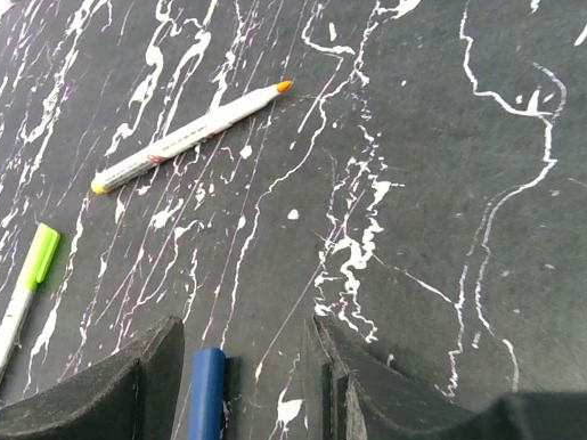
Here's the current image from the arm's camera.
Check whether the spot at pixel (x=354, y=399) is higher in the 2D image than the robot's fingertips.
no

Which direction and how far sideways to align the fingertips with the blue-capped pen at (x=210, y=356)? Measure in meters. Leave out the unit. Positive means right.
-0.013

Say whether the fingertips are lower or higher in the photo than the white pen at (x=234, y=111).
lower

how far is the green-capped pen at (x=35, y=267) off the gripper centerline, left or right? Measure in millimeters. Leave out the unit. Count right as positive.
-131

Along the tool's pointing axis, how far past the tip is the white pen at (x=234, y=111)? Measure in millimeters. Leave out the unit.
122

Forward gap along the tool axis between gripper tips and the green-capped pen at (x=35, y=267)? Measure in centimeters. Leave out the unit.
11.1

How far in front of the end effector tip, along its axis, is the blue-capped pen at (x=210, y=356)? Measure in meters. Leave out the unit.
0.009

